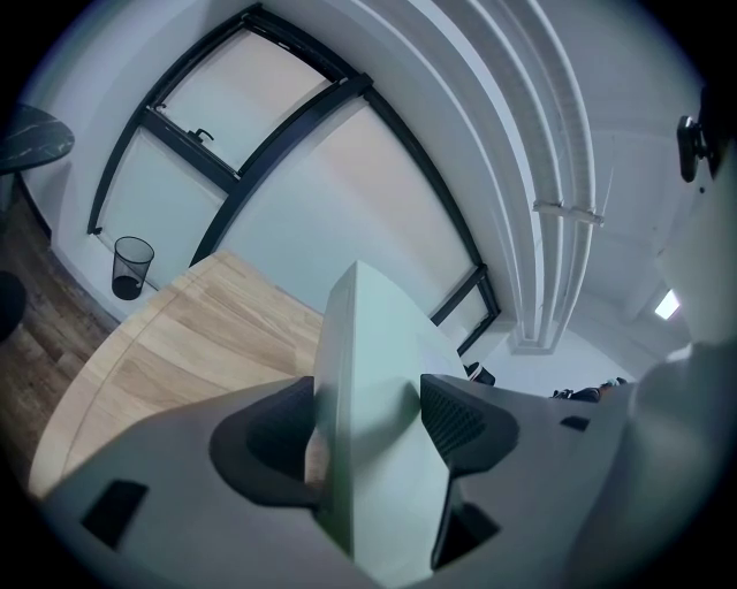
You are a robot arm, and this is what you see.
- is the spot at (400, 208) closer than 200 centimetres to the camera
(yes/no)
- yes
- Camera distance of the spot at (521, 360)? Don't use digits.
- two hundred five centimetres
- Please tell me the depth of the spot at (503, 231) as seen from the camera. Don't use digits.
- ninety-six centimetres
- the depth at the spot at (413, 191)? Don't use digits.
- ninety-eight centimetres
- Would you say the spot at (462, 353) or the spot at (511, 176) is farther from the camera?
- the spot at (462, 353)
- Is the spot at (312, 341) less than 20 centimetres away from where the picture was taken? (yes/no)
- no
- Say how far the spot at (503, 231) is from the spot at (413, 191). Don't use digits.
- sixty-seven centimetres
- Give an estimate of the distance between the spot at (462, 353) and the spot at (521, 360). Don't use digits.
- one hundred twenty-three centimetres
